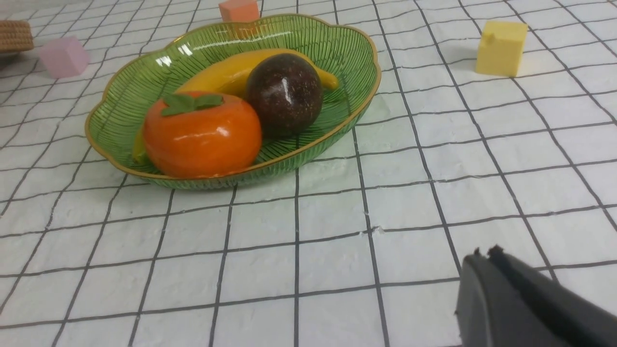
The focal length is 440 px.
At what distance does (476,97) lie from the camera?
0.367 meters

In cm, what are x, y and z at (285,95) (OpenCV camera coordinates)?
(-2.4, -6.5, 32.9)

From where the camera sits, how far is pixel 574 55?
0.391 m

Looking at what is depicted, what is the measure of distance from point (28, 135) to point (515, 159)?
1.451 ft

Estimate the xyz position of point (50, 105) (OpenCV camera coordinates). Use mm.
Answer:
(-287, -82, 472)

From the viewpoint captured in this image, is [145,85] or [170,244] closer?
[170,244]

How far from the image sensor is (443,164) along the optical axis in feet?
1.032

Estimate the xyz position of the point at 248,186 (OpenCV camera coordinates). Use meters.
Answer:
(-0.052, 0.004, 0.330)

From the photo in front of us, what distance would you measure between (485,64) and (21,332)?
398 mm

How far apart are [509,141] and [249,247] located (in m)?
0.202

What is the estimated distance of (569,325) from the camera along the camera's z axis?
0.262 feet

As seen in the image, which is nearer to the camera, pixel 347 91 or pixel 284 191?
pixel 284 191

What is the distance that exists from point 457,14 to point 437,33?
0.046 meters

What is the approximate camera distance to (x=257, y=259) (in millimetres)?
278

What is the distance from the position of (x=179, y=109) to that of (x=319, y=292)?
0.157m

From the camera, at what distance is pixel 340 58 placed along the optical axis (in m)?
0.426

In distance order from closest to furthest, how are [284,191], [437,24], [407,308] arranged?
1. [407,308]
2. [284,191]
3. [437,24]

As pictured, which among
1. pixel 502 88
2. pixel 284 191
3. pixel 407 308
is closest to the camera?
pixel 407 308

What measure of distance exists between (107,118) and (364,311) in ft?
0.894

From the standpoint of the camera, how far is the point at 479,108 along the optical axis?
1.168 feet

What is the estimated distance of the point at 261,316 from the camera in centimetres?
24.9

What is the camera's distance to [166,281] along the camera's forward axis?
10.91 inches

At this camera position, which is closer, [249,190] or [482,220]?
[482,220]
